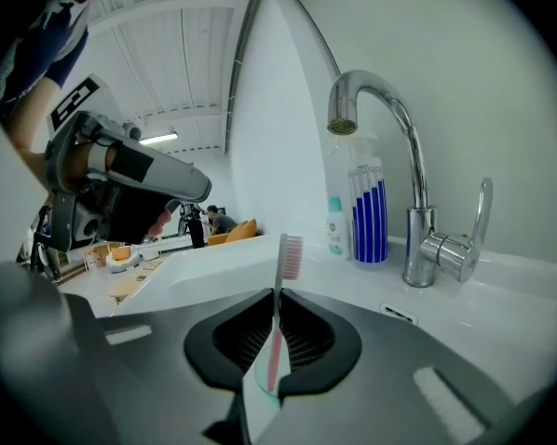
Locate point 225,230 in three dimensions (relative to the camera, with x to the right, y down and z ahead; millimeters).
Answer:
(-1042, 155, 2683)

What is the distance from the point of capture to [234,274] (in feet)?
1.131

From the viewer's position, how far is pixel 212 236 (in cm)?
236.5

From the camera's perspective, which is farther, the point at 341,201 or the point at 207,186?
the point at 341,201

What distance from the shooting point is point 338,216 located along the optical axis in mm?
270

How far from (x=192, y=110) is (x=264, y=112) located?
2.424 meters

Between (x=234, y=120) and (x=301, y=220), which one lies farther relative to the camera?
(x=234, y=120)

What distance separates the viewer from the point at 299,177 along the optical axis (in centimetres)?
53.2

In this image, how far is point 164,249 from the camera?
3516 millimetres

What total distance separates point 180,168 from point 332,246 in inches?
11.58

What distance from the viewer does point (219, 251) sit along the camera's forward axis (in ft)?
1.522

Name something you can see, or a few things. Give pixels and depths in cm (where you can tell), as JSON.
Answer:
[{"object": "pink toothbrush", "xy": [289, 256], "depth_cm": 11.3}, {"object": "pale green round cup", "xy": [261, 382]}]

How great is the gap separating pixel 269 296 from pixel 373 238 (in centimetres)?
19.1

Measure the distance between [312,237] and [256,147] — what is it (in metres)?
0.929

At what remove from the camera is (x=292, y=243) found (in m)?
0.115

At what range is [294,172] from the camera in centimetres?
56.0

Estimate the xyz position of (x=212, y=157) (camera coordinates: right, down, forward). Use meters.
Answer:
(-1.984, -1.961, 3.824)

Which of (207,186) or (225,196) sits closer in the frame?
(207,186)
